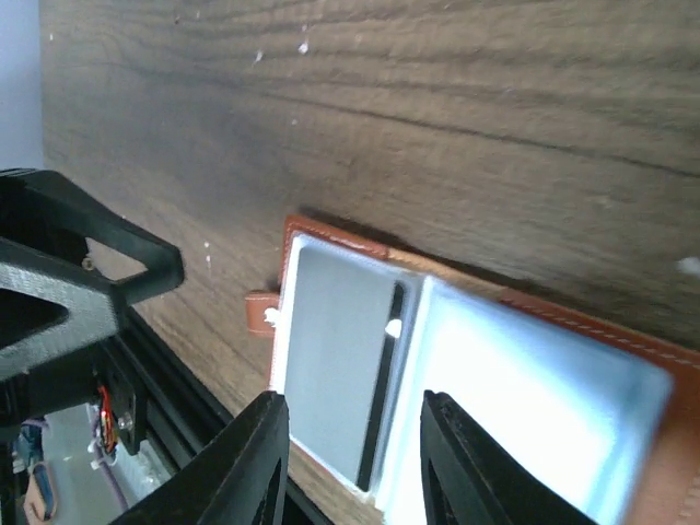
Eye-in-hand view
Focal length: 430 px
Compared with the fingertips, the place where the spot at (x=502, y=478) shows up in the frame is lower.
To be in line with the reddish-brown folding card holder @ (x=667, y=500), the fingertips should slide 72 millimeters right.
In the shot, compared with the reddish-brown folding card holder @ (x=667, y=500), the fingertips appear higher.
